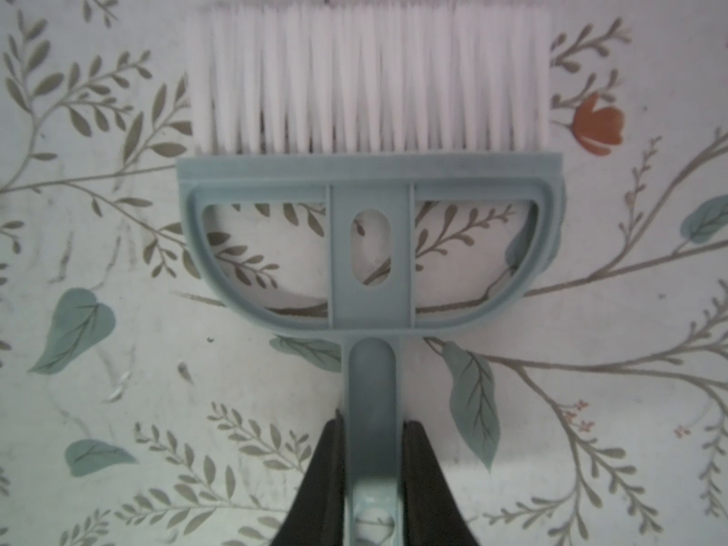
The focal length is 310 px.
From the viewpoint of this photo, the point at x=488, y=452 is 3.9 inches away.
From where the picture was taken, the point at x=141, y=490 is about 4.1 inches away.
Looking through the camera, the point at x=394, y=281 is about 3.6 inches away.
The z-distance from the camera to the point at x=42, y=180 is 3.9 inches.
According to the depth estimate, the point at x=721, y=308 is 3.6 inches from the camera.
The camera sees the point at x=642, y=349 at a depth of 3.7 inches.
